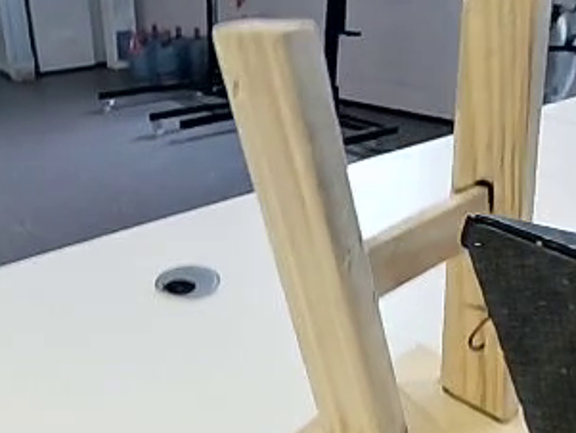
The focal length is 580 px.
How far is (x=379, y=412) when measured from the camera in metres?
0.221

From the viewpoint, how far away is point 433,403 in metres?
0.322

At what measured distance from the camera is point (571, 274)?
0.081m

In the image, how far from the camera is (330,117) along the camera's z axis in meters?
0.164

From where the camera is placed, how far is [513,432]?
0.995 ft

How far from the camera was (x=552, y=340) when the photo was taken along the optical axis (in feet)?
0.278

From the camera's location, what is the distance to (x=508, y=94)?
247 mm
